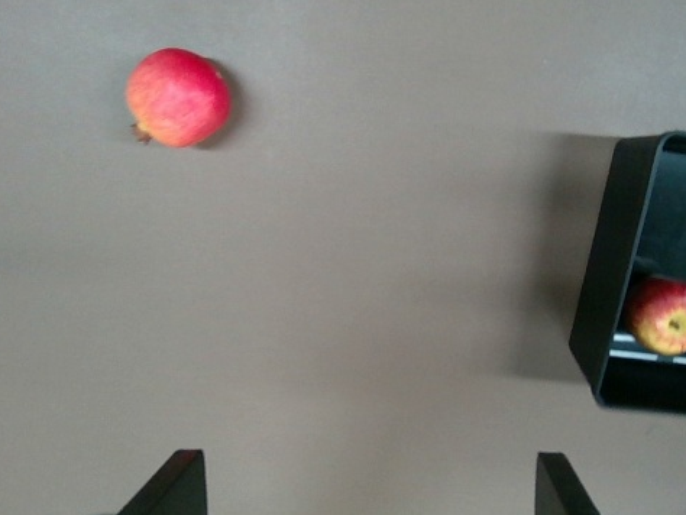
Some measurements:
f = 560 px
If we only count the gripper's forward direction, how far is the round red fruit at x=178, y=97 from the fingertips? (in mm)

292 mm

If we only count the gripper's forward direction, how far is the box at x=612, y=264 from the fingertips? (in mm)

336 mm

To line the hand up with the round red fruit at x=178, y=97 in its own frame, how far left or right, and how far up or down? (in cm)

left by 16.9 cm, then up by 17.3 cm

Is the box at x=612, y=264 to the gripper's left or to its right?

right

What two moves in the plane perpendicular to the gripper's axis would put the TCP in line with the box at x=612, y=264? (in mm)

right by 193 mm, then up by 38 mm

